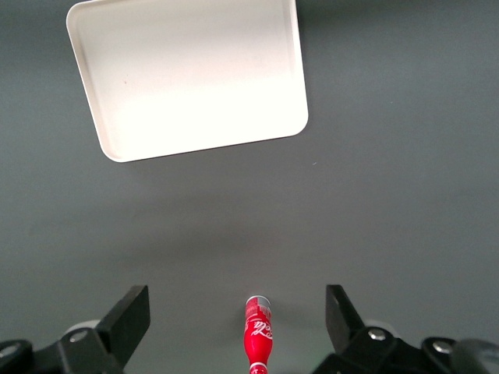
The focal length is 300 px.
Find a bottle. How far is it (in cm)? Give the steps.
Position in the image: (257, 329)
Opposite edges: (244, 334), (271, 334)
Span in pixels = 271 − 244 = 27 px
Physical span ≈ 4.9 cm
Depth = focal length × physical span ÷ span in pixels = 300 × 4.9 ÷ 27 = 54.4 cm
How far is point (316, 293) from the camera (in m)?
0.635
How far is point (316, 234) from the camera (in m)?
0.601
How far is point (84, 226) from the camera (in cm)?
59.4
